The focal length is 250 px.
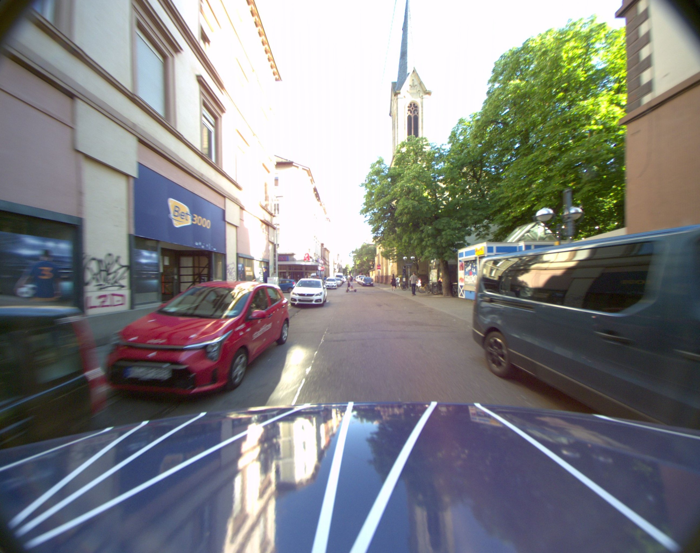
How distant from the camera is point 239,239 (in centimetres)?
1185

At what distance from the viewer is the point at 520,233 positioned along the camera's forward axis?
545 inches

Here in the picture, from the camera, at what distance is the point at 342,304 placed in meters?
15.0

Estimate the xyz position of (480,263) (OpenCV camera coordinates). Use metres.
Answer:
(6.75, -0.80, 12.81)

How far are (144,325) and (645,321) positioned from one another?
18.2 feet

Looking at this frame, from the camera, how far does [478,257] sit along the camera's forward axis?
12799mm

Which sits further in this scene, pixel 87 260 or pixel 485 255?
pixel 485 255

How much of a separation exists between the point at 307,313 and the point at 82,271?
7.71m

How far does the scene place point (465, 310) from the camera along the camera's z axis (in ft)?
38.0

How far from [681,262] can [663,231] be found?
5.35m

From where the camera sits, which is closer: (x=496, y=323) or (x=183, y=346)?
(x=183, y=346)

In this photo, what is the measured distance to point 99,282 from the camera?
206 inches

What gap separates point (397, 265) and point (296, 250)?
13951 mm

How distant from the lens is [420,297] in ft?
58.6

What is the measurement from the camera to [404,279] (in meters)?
30.1

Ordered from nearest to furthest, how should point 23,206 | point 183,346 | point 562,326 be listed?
point 562,326, point 183,346, point 23,206

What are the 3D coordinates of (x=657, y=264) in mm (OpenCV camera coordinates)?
(2302, -112, 1847)

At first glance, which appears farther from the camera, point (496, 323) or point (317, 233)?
point (317, 233)

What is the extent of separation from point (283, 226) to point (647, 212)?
28.3 meters

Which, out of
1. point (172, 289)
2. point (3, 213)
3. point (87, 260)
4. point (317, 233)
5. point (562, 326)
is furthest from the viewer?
point (317, 233)

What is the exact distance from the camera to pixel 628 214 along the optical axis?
5627 mm

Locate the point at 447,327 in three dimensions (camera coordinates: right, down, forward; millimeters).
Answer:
(3136, 1591, 8055)

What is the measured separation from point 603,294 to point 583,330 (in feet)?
5.21
